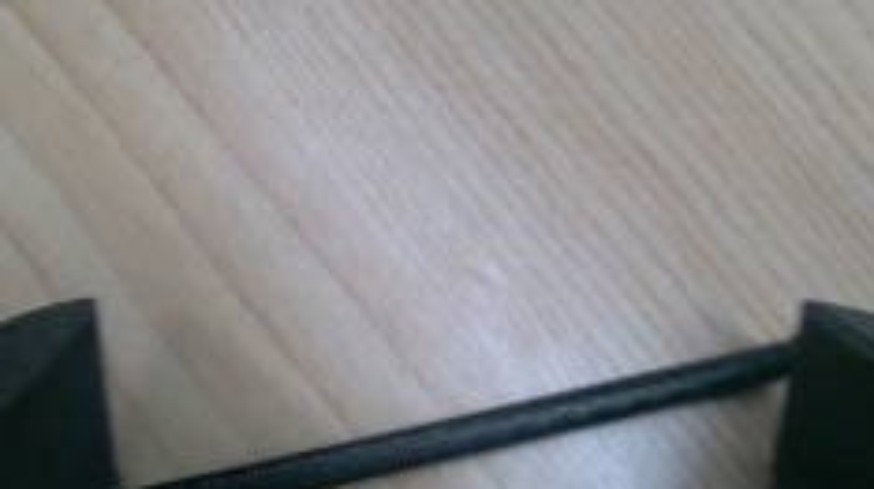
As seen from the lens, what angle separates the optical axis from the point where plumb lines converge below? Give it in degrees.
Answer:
21°.
